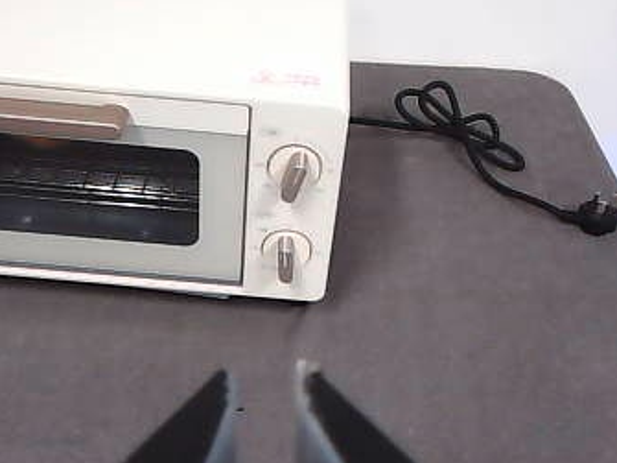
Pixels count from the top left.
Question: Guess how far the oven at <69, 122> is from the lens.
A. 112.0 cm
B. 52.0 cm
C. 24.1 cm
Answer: B

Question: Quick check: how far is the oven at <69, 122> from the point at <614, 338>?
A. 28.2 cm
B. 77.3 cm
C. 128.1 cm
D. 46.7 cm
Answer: D

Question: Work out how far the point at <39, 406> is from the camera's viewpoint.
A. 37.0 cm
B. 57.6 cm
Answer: B

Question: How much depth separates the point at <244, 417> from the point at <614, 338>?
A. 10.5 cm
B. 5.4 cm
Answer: A

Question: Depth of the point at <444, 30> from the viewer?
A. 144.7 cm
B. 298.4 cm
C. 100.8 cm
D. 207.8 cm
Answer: C

